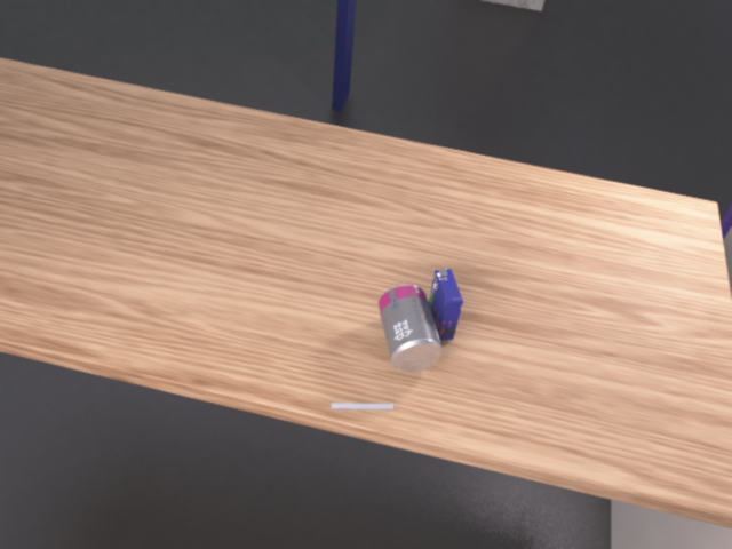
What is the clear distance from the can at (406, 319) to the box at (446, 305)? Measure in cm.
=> 1
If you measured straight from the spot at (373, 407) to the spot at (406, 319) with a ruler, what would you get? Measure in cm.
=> 13
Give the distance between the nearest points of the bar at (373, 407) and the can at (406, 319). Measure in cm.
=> 5
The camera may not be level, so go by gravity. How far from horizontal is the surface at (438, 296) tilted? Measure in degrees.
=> 89
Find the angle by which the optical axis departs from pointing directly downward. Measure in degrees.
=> 43
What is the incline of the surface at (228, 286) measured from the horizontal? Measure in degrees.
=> 0
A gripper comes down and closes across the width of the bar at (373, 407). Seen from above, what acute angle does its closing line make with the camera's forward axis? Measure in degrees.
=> 2
